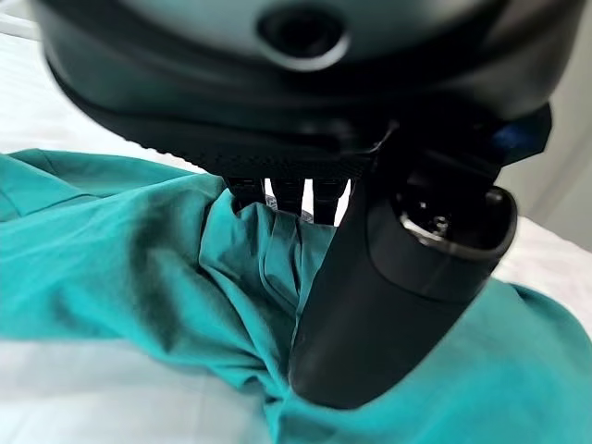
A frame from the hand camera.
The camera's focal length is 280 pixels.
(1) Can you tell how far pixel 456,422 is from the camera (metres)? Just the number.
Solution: 0.115
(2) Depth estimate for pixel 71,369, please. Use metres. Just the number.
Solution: 0.136
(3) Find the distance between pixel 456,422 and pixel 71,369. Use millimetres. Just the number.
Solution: 178
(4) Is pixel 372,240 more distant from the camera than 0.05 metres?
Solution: Yes
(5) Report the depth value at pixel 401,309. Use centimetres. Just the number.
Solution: 6.6
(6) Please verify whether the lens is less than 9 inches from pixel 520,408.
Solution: Yes
